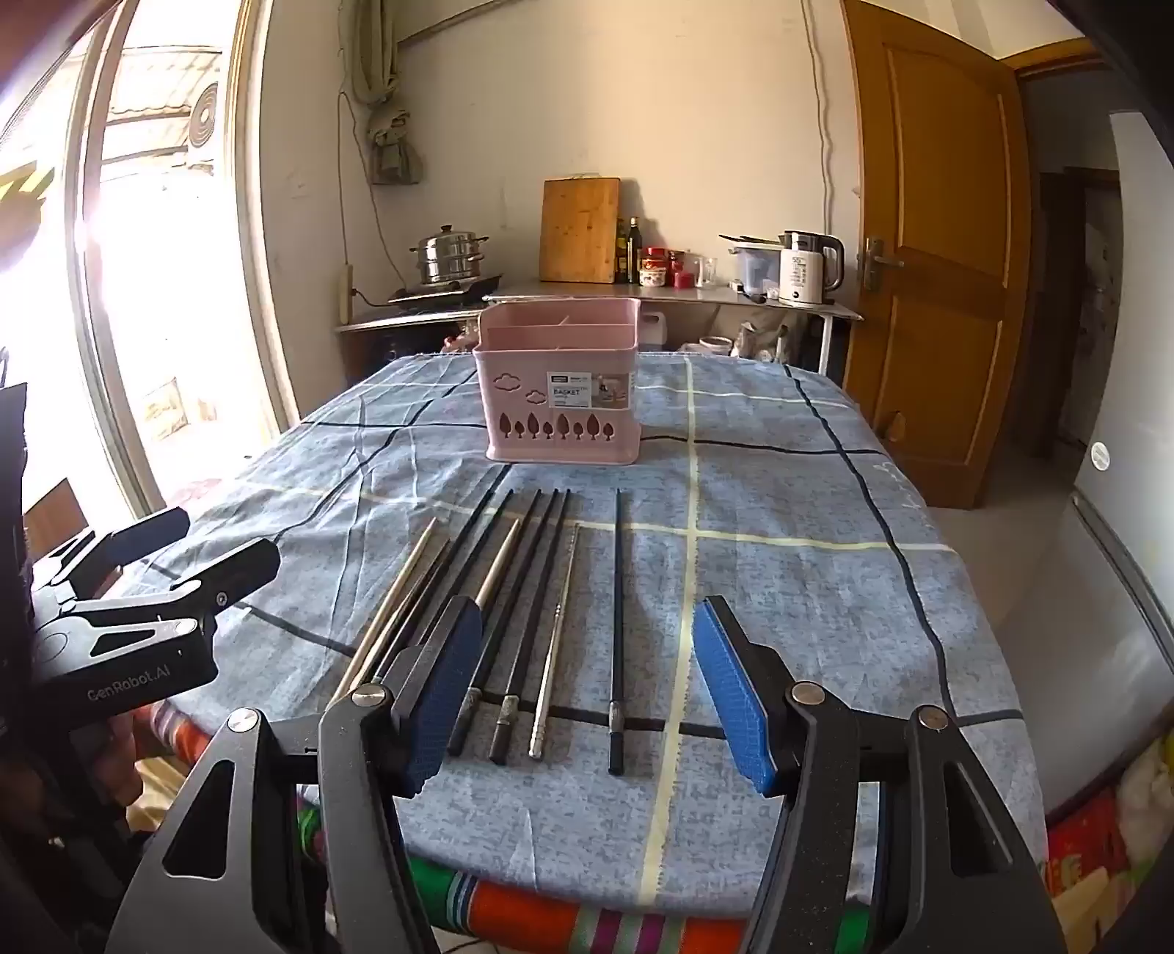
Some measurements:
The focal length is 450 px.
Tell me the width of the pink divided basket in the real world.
140 mm
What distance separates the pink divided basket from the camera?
376 mm
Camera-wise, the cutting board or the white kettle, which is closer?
the white kettle
